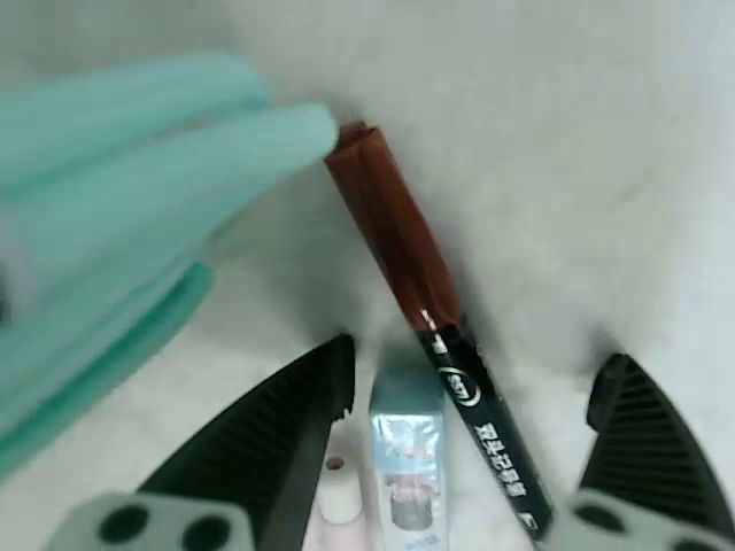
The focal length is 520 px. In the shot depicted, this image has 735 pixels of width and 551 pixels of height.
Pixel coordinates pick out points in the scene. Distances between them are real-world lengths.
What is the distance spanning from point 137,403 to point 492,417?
0.307ft

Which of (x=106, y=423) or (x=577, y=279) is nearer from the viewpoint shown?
(x=577, y=279)

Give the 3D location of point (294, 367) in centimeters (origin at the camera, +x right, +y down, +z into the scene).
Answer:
(-1.9, 2.0, 11.2)

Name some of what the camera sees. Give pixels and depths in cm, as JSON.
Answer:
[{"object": "pouch", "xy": [128, 172], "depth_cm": 10.5}, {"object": "small light-blue eraser", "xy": [404, 441], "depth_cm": 12.5}, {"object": "pinkish pen", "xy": [339, 495], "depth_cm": 14.6}]

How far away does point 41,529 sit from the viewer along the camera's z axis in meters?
0.17

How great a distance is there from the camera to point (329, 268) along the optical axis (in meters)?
0.12

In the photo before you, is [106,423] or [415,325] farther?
[106,423]

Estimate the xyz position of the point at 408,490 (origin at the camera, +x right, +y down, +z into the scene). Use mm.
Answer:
(7, 55, 133)

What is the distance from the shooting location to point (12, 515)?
0.16 meters

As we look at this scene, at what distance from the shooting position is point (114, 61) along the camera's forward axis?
0.333 ft

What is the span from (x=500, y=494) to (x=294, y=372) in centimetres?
8.0

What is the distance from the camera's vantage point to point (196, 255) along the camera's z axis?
0.12 meters

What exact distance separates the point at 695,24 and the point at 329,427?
0.347 ft

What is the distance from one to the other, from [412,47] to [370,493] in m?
0.12

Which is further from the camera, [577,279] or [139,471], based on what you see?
[139,471]

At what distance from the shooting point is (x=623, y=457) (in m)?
0.09

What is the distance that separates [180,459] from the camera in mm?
90

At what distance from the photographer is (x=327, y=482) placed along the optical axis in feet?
0.47
